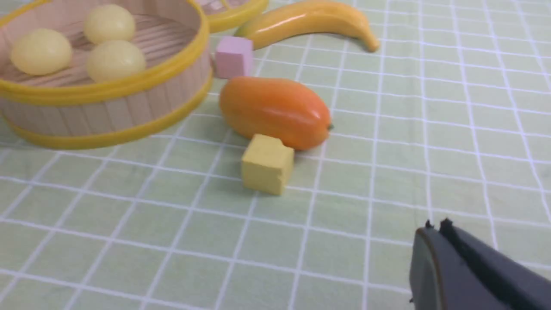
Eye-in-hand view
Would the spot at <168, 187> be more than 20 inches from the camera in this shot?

no

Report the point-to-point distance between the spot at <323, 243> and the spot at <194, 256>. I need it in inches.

3.8 inches

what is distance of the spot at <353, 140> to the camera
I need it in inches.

15.0 inches

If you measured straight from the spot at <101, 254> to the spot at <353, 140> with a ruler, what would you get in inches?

9.4 inches

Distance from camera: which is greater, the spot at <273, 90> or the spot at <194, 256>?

the spot at <273, 90>

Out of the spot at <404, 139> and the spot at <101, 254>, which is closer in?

the spot at <101, 254>

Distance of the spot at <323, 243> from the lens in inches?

11.7 inches

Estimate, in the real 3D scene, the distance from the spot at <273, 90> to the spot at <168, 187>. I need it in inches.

4.9 inches

